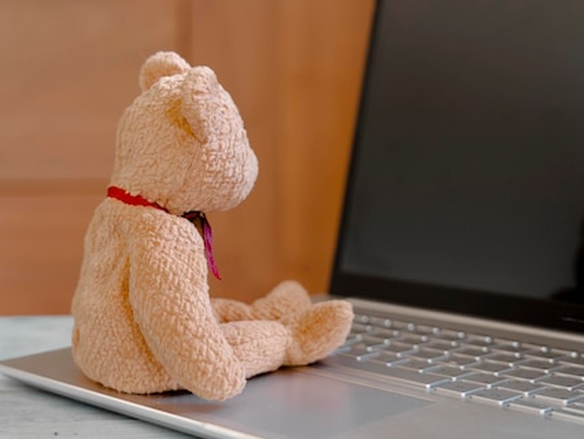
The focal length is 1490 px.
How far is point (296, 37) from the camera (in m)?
0.972
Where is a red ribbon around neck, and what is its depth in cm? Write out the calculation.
Pixel: (188, 216)
Edges: (110, 187), (221, 279)
Size in pixels = √((221 - 110)² + (279 - 187)²) = 144 px
Actual size ≈ 6.7 cm
Depth = focal length · actual size / size in pixels = 1490 · 6.7 / 144 = 69.3 cm
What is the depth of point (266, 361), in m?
0.694
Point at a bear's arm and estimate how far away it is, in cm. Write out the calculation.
Pixel: (180, 309)
Edges: (148, 221), (213, 398)
Size in pixels = √((213 - 148)² + (398 - 221)²) = 189 px
Actual size ≈ 8.2 cm
Depth = focal length · actual size / size in pixels = 1490 · 8.2 / 189 = 64.6 cm
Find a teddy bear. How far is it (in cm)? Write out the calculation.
Pixel: (176, 255)
Edges: (156, 55), (203, 398)
Size in pixels = √((203 - 156)² + (398 - 55)²) = 346 px
Actual size ≈ 15.5 cm
Depth = focal length · actual size / size in pixels = 1490 · 15.5 / 346 = 66.7 cm
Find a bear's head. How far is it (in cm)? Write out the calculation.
Pixel: (184, 140)
Edges: (150, 58), (211, 211)
Size in pixels = √((211 - 150)² + (211 - 58)²) = 165 px
Actual size ≈ 7.4 cm
Depth = focal length · actual size / size in pixels = 1490 · 7.4 / 165 = 66.8 cm
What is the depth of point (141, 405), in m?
0.651
